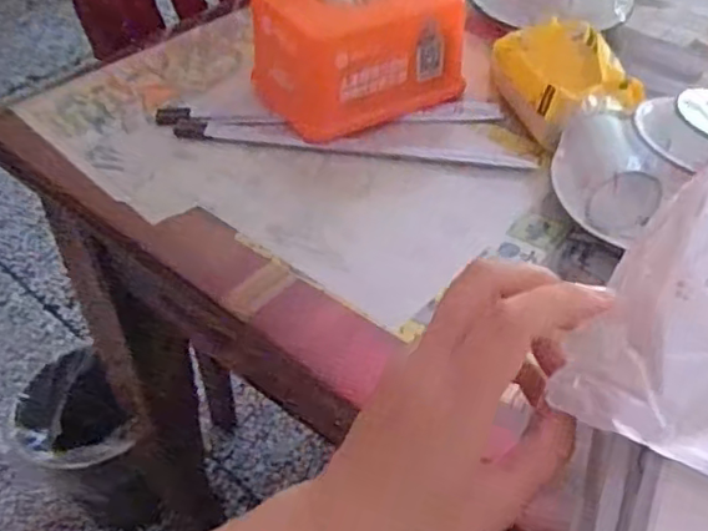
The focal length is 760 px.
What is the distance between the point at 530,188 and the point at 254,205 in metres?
0.210

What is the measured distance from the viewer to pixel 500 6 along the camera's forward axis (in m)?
0.711

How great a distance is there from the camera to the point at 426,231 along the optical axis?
547 millimetres

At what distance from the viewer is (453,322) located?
10.94 inches

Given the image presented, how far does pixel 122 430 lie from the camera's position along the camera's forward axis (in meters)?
1.000

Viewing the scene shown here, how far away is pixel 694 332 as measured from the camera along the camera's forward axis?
10.48 inches

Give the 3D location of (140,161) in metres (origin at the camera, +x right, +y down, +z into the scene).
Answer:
(-0.167, -0.081, 0.618)

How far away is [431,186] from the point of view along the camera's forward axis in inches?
22.97

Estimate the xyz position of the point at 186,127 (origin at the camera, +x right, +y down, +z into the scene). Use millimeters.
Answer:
(-133, -110, 630)

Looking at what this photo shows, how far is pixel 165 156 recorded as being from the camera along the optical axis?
0.621m

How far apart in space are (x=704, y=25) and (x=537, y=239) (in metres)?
0.377

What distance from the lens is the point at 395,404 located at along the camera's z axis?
11.38 inches

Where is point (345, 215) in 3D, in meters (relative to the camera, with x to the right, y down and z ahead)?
(-0.004, -0.036, 0.564)

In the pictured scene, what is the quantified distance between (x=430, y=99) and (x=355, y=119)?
71 millimetres

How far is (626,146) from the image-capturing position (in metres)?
0.534

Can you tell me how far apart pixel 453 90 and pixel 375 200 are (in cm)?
14.2
